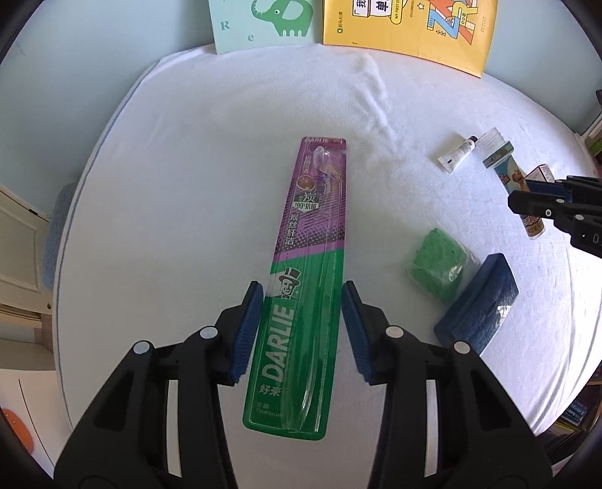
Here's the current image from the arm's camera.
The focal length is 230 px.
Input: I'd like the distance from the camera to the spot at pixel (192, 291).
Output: Around 16.3 centimeters.
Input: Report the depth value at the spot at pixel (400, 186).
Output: Around 19.0 centimeters.
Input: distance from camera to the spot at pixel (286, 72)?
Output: Around 24.9 centimeters.
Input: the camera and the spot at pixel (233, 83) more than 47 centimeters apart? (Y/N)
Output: N.
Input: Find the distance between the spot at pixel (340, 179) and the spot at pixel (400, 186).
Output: Around 6.8 centimeters.
